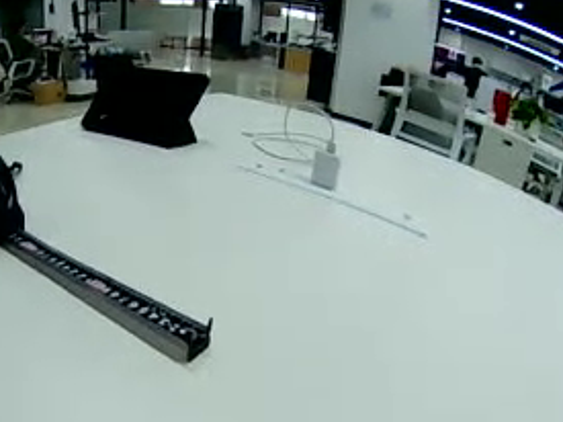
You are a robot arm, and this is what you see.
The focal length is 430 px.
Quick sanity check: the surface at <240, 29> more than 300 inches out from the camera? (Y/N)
N
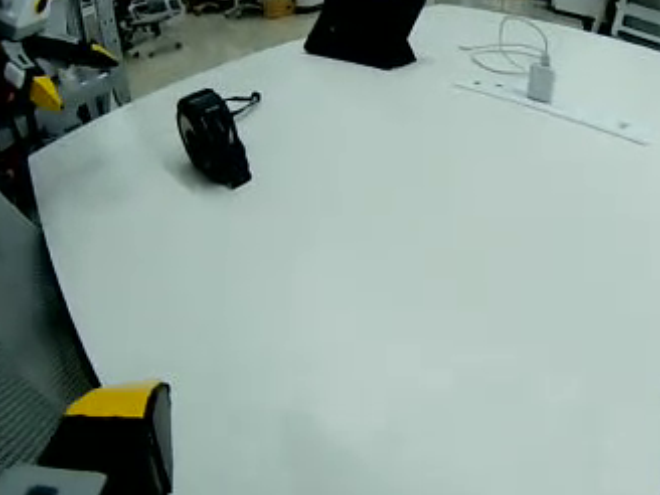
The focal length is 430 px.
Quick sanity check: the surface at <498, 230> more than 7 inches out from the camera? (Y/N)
Y
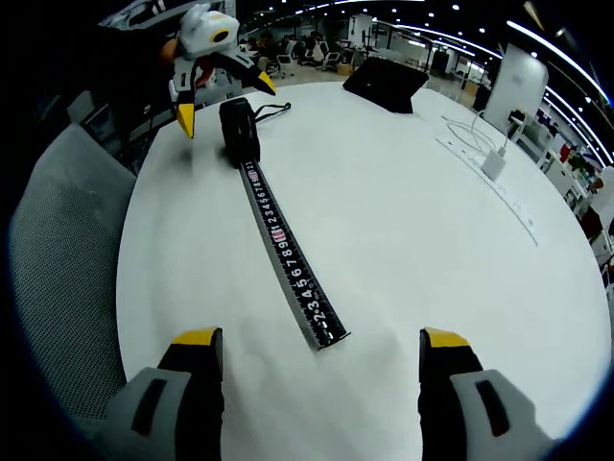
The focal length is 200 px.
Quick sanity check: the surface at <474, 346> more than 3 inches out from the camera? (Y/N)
Y
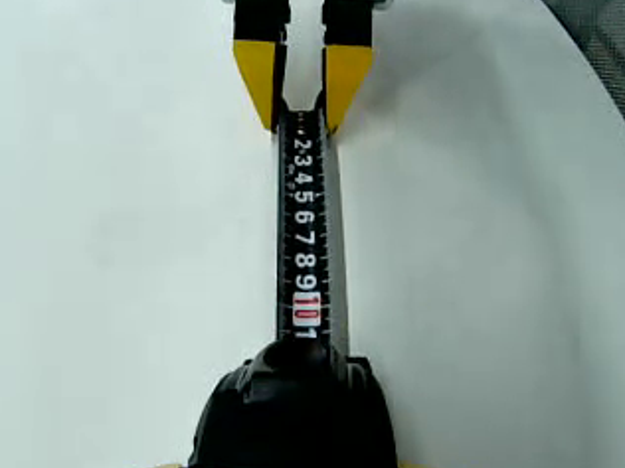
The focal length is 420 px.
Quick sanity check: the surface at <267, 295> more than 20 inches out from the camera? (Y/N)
N
